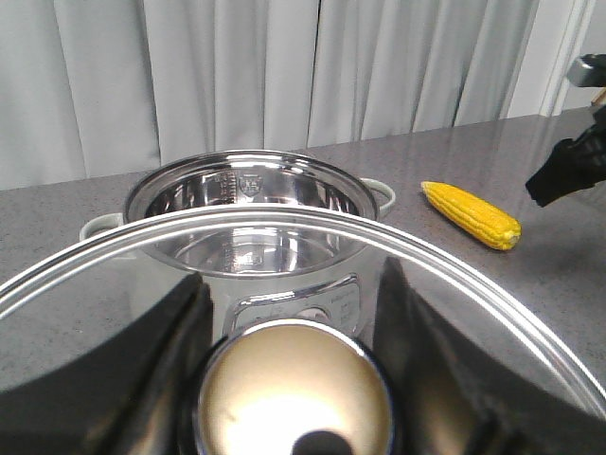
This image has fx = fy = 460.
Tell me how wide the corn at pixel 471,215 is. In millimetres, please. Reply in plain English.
Side to side, the width of the corn at pixel 471,215 is about 51 mm.

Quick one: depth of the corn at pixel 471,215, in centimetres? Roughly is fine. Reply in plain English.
The distance from the camera to the corn at pixel 471,215 is 64 cm.

